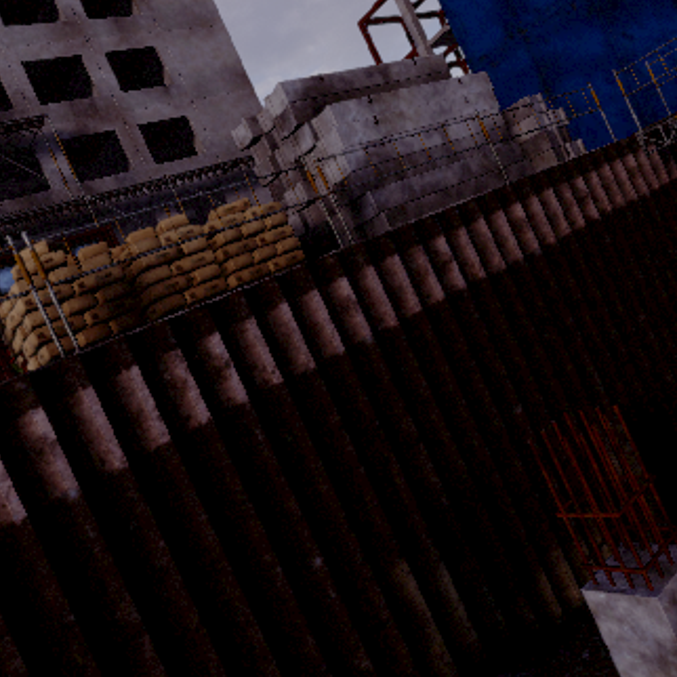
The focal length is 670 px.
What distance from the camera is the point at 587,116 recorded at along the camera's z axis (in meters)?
32.0

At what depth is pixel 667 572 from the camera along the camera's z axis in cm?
448

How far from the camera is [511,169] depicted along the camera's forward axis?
40.6 ft

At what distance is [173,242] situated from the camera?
29.2ft

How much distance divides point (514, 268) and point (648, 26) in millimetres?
24045

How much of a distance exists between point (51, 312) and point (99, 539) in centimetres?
277

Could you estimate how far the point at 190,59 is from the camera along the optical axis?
35.9 meters

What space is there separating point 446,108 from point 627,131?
23.2 metres

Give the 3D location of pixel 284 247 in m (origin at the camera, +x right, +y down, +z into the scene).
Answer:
(-0.77, -1.37, 9.83)

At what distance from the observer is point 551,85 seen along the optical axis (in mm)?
32796

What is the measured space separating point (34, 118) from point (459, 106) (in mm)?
23828

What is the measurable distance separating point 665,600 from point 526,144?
1050cm

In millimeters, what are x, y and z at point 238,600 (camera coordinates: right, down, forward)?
(-1042, 2752, 7436)

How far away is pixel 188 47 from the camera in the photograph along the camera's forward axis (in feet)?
118

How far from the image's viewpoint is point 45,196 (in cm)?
3071

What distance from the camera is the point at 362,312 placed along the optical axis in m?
9.04

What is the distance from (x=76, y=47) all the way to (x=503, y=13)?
845 inches

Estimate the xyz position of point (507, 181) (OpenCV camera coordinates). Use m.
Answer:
(3.02, -2.81, 11.62)
